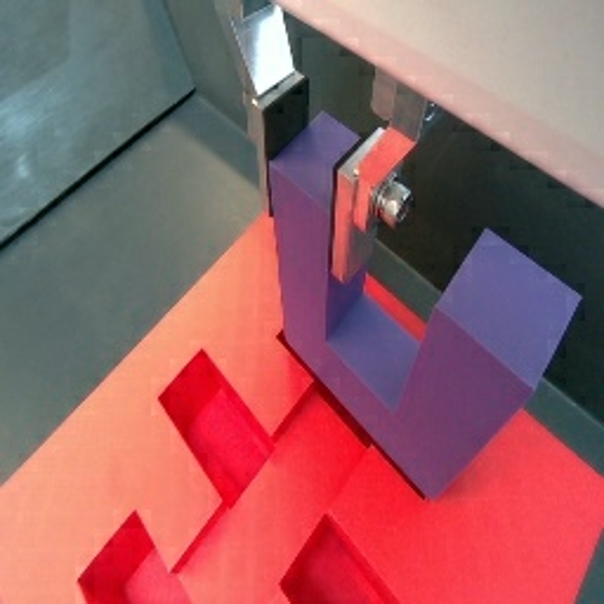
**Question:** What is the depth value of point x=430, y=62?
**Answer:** 7.1 cm

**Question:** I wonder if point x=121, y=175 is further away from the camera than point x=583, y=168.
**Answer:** yes

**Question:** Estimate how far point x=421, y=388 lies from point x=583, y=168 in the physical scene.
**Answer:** 8.6 cm

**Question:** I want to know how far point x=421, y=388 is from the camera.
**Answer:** 13.7 cm

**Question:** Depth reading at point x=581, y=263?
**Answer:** 21.4 cm

